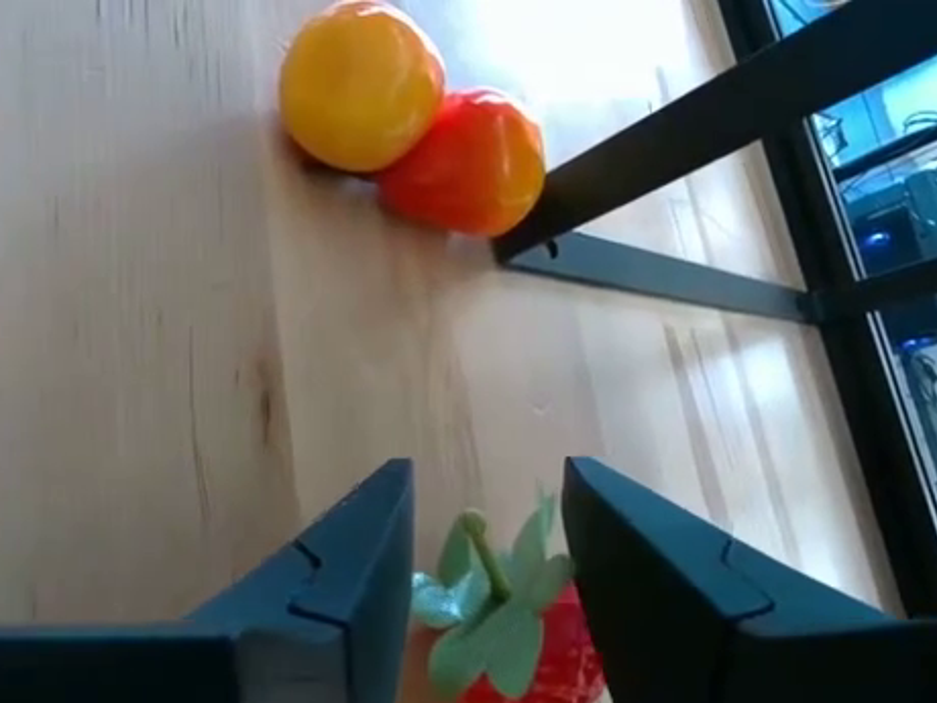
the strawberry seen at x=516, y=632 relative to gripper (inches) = right 0.1; down 0.7; back 0.6
